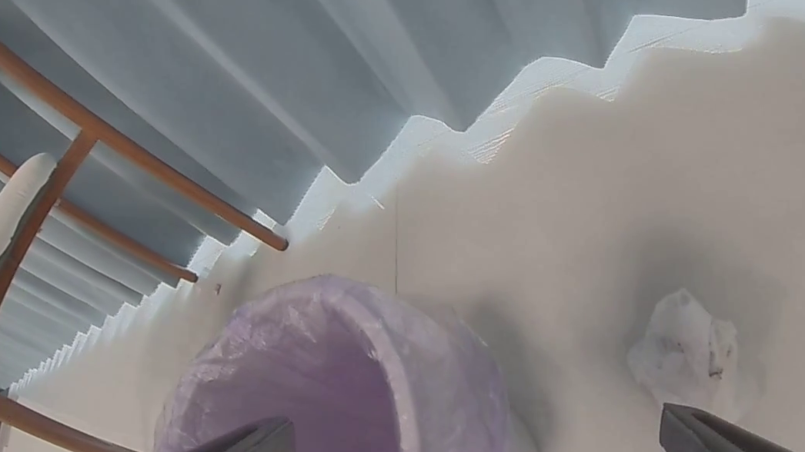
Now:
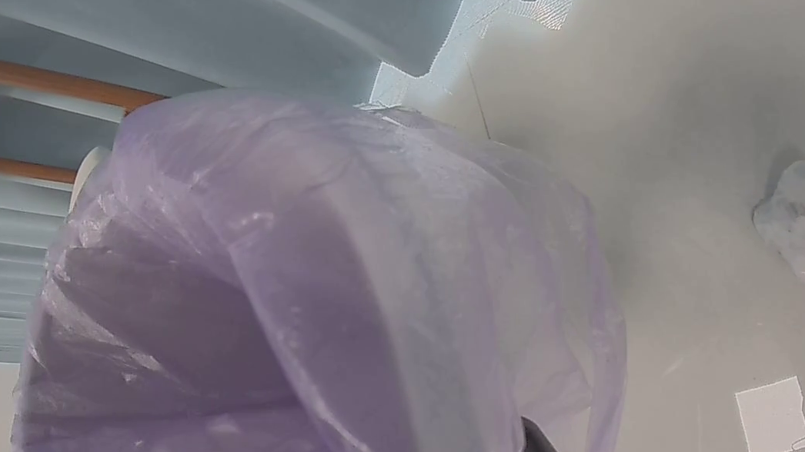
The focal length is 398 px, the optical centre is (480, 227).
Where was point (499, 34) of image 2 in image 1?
[432, 160]
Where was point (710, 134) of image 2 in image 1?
[598, 271]
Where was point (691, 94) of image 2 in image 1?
[586, 232]
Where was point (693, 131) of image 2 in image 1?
[582, 266]
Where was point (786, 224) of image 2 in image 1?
[657, 360]
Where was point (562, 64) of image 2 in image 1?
[478, 193]
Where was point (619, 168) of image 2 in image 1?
[506, 295]
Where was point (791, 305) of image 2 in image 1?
out of view
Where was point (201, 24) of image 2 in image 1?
[173, 83]
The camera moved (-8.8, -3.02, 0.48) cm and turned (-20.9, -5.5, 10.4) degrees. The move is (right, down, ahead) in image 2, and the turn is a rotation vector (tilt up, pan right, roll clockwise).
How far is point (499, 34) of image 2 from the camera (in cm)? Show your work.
Match in image 1: (432, 160)
Lens distortion: too large to triangulate
Estimated depth ≈ 57.4 cm
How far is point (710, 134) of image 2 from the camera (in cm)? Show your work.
Match in image 1: (598, 271)
Lens distortion: too large to triangulate
Estimated depth ≈ 38.9 cm
